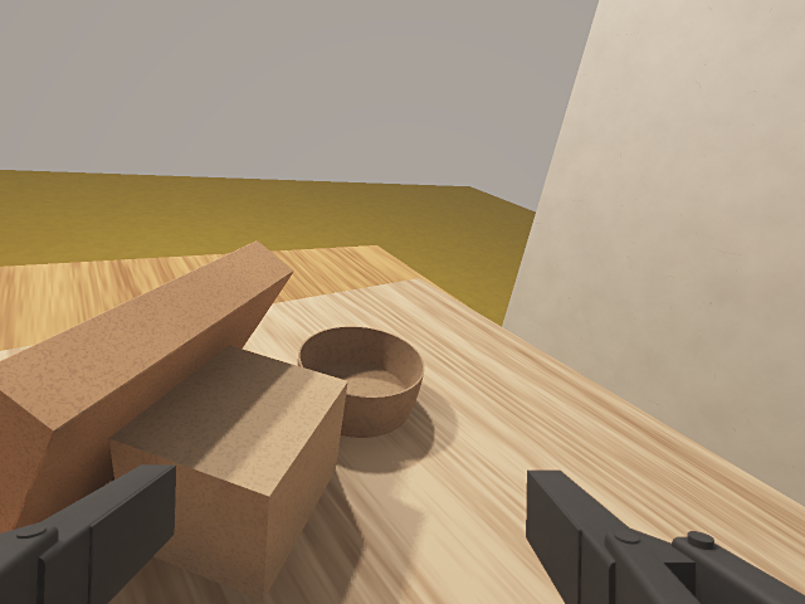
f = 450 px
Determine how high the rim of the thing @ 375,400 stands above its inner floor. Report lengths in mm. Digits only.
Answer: 29
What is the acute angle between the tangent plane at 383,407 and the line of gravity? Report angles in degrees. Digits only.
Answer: 2
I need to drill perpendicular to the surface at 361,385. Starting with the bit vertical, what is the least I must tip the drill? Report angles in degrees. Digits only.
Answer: 0
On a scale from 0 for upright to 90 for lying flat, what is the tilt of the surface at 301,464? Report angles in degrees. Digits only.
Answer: 0
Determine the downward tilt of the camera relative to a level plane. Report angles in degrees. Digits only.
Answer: 25
